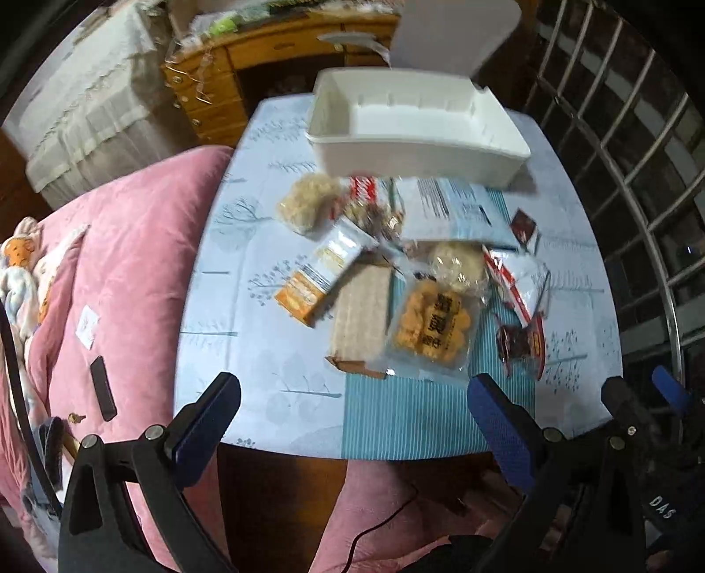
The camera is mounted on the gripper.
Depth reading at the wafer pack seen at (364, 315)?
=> 29.7 cm
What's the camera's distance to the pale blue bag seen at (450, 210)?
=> 28.6 cm
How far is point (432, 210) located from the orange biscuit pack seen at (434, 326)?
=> 12.9 cm
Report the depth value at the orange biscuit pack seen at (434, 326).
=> 26.4 cm
